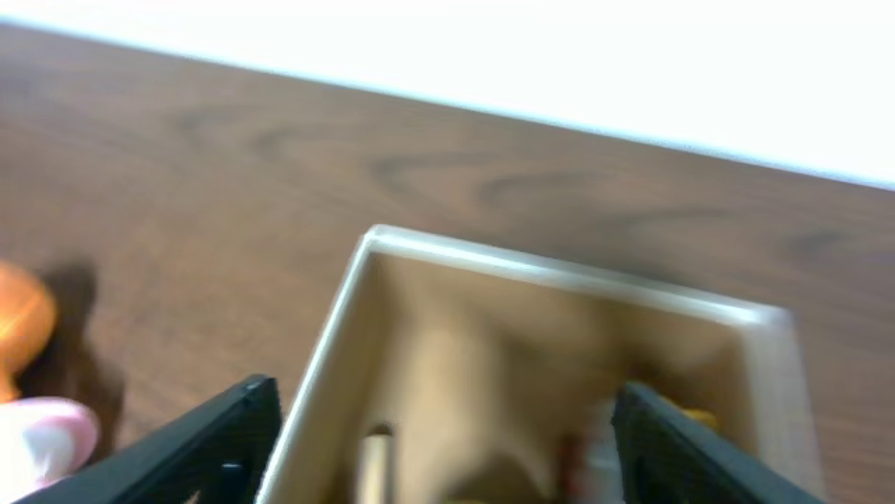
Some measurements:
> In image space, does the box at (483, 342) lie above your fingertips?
Yes.
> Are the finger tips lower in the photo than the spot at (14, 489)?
No.
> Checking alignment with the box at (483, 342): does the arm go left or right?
Right.
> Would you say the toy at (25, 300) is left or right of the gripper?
Left.
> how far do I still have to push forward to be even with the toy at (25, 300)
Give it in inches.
About 6.2 in.
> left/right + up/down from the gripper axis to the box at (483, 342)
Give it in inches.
Right by 0.9 in, down by 3.9 in.
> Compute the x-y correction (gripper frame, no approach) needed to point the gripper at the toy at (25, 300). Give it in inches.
Left by 9.9 in, down by 2.7 in.
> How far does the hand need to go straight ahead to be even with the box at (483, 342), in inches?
About 6.4 in.
